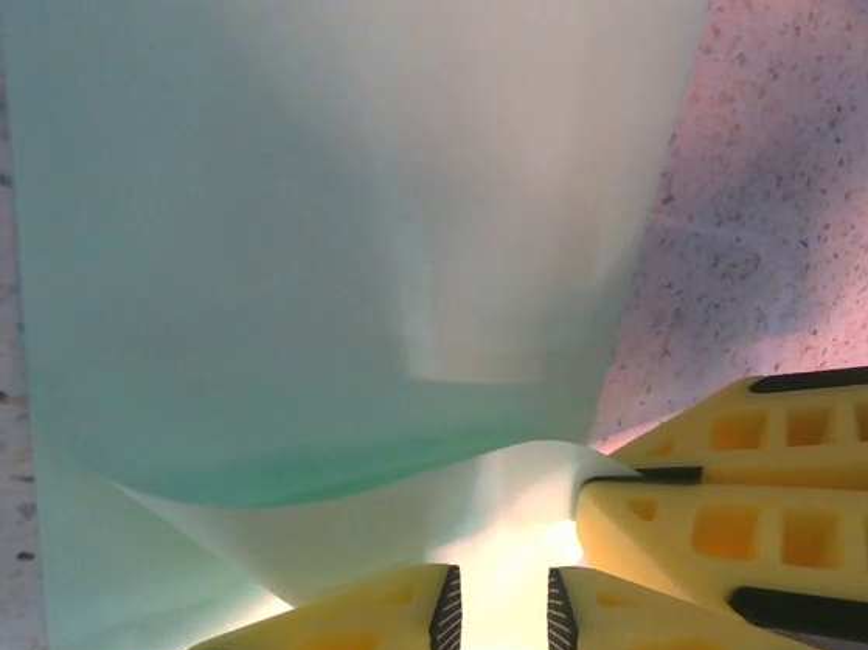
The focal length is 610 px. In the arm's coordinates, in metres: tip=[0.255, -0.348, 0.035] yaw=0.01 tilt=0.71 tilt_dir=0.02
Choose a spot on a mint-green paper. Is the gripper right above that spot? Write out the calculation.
Mint-green paper: at (329, 233)
Spot straight below the gripper: (429, 524)
Error right in the picture: about -0.010 m
Error up in the picture: about 0.053 m
Picture right, in the arm's axes = (cos(yaw), sin(yaw)) = (cos(0.01), sin(0.01)) = (1.000, 0.010)
Picture up, in the arm's axes = (-sin(yaw), cos(yaw)) = (-0.010, 1.000)
Move = error right * picture right + error up * picture up = -0.010 * (1.000, 0.010) + 0.053 * (-0.010, 1.000) = (-0.011, 0.053) m
Target = tip + move = (0.255, -0.348) + (-0.011, 0.053) = (0.244, -0.295) m
Distance to move = sqrt((-0.011)^2 + 0.053^2) = 0.054 m
Lined up (within 0.02 m)? 0.054 >= 0.02, so no
